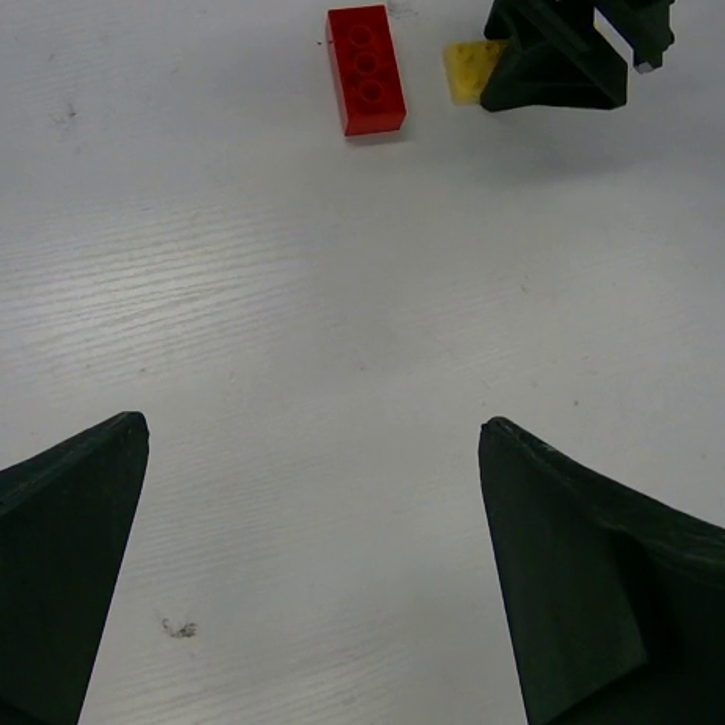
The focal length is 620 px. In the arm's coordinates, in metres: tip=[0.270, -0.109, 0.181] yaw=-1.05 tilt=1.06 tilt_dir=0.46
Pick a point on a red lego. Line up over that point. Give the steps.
Red lego: pixel (360, 41)
Going straight down, the gripper lands at: (283, 447)
Offset right in the image ~ 0.035 m
Offset up in the image ~ 0.214 m
Image right, in the arm's axes = (cos(yaw), sin(yaw)) = (cos(-1.05), sin(-1.05)) = (0.498, -0.867)
Image up, in the arm's axes = (-sin(yaw), cos(yaw)) = (0.867, 0.498)
Move = offset right * image right + offset up * image up = 0.035 * (0.498, -0.867) + 0.214 * (0.867, 0.498) = (0.203, 0.076) m
New position = tip + move = (0.270, -0.109) + (0.203, 0.076) = (0.473, -0.033) m
Length of the move = sqrt(0.203**2 + 0.076**2) = 0.217 m
Lined up before the move (within 0.02 m)? 0.217 >= 0.02, so no
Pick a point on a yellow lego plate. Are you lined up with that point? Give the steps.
Yellow lego plate: pixel (471, 61)
Going straight down, the gripper lands at: (283, 447)
Offset right in the image ~ 0.100 m
Offset up in the image ~ 0.212 m
Image right, in the arm's axes = (cos(yaw), sin(yaw)) = (cos(-1.05), sin(-1.05)) = (0.498, -0.867)
Image up, in the arm's axes = (-sin(yaw), cos(yaw)) = (0.867, 0.498)
Move = offset right * image right + offset up * image up = 0.100 * (0.498, -0.867) + 0.212 * (0.867, 0.498) = (0.234, 0.019) m
New position = tip + move = (0.270, -0.109) + (0.234, 0.019) = (0.504, -0.090) m
Length of the move = sqrt(0.234**2 + 0.019**2) = 0.235 m
Lined up (within 0.02 m)? 0.235 >= 0.02, so no
